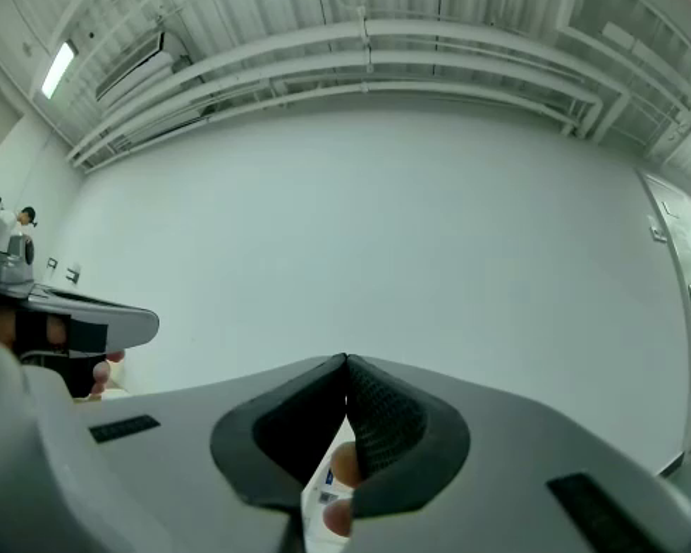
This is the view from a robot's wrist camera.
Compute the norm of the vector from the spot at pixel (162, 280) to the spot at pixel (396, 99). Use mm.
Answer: ~1759mm
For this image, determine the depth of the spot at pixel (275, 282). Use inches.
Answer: ~31.3in
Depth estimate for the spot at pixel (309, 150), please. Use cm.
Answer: ~102.9cm
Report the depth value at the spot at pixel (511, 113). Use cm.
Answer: ~94.3cm
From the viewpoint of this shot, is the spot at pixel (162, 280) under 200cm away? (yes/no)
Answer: yes
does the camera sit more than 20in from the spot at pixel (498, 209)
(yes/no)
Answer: yes
